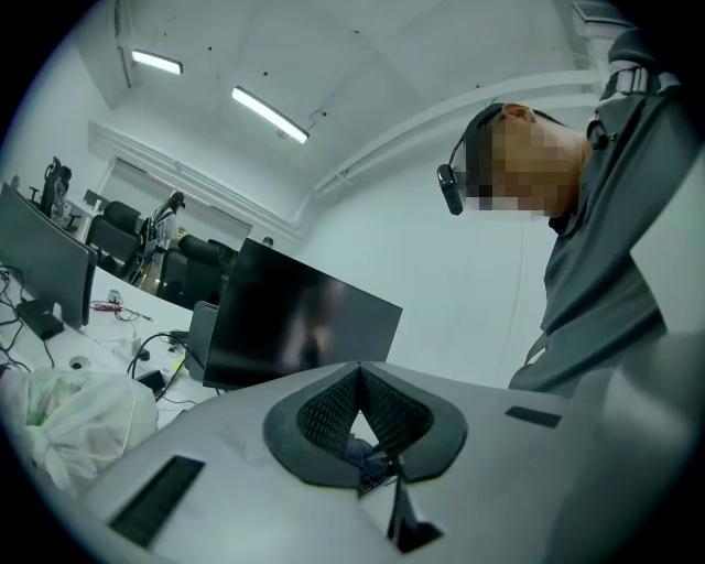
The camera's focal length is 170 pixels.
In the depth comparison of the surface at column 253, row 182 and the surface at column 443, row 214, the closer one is the surface at column 443, row 214.
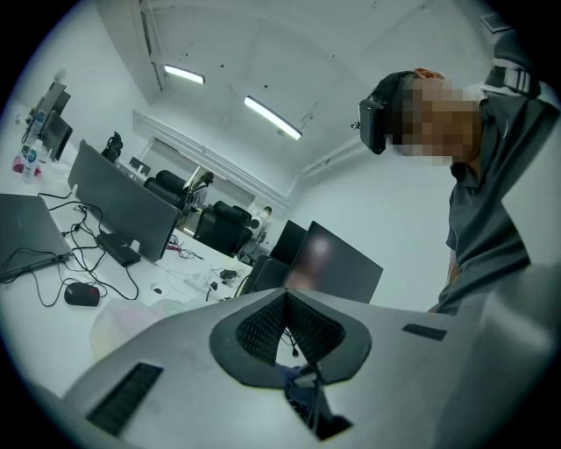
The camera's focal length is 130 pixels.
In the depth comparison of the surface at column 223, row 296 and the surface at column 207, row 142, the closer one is the surface at column 223, row 296.
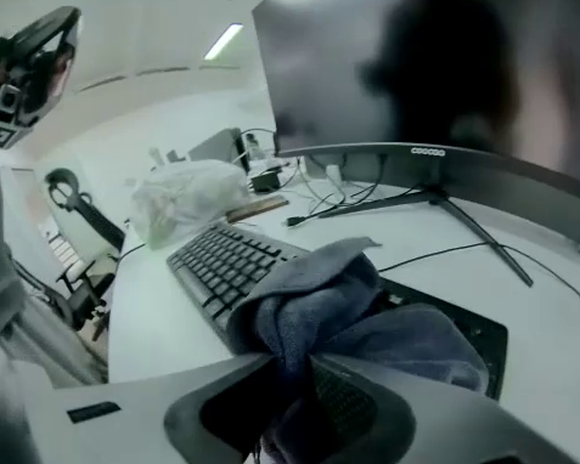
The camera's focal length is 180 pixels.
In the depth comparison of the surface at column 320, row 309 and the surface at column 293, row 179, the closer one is the surface at column 320, row 309.
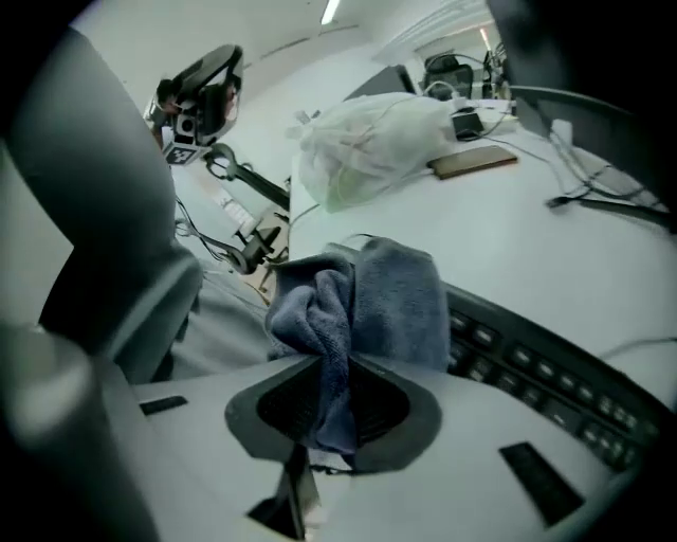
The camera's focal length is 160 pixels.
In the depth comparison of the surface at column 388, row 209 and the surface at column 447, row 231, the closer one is the surface at column 447, row 231.
